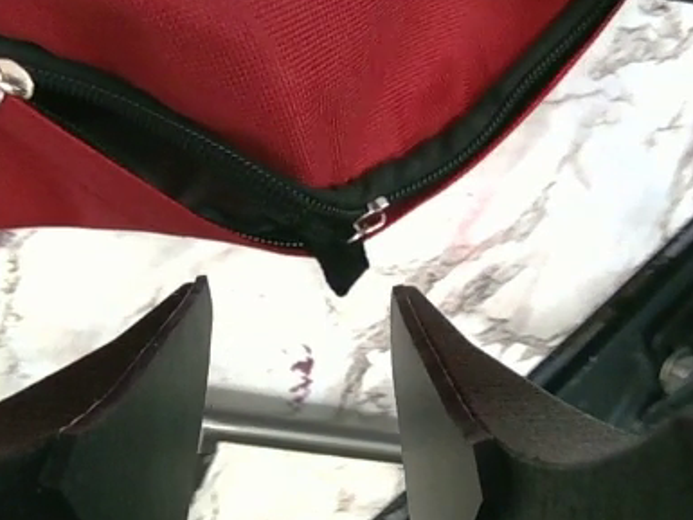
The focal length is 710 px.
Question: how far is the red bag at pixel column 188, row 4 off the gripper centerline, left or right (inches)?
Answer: 0.8 inches left

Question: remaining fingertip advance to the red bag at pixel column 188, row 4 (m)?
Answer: ~0.036 meters

